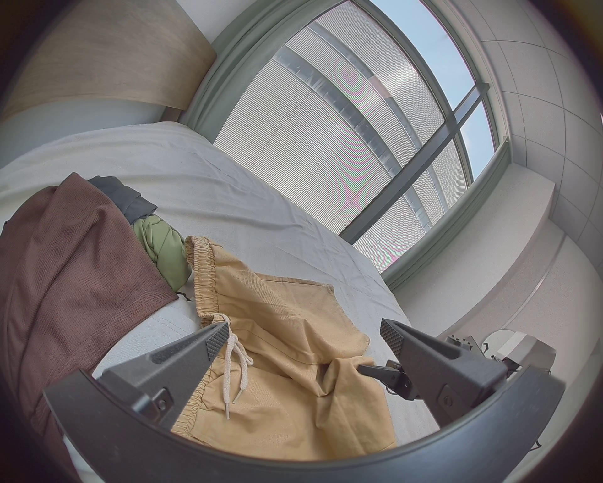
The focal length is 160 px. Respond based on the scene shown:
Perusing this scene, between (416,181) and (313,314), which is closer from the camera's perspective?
(313,314)

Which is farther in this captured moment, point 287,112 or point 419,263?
point 419,263

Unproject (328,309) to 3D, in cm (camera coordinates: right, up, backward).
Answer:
(7.7, -19.5, -45.0)

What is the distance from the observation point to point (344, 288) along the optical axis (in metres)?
0.639

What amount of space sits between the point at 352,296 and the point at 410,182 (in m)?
1.215

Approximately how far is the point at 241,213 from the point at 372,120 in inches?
48.60

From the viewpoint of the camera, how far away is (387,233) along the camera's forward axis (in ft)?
5.034

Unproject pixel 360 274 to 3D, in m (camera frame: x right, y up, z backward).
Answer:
(0.367, -0.201, -0.967)

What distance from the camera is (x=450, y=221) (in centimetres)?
142.5

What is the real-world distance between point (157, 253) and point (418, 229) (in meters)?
2.062

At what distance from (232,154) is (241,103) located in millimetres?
349

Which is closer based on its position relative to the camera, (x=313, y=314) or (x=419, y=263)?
(x=313, y=314)

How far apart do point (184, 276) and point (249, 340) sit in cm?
13.4

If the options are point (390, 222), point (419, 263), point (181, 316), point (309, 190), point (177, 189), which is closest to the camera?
point (181, 316)

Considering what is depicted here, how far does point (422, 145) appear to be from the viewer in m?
1.178

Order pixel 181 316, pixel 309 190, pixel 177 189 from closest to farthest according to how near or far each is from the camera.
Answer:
pixel 181 316 → pixel 177 189 → pixel 309 190

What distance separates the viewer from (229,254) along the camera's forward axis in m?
0.232

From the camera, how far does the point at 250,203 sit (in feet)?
2.014

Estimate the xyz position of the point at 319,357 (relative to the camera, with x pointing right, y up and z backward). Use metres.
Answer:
(0.034, -0.215, -0.264)

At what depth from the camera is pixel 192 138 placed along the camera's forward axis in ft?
2.191

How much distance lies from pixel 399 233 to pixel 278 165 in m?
1.355

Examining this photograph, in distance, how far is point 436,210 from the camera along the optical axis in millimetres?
1485

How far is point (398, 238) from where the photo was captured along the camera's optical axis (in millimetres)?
1596
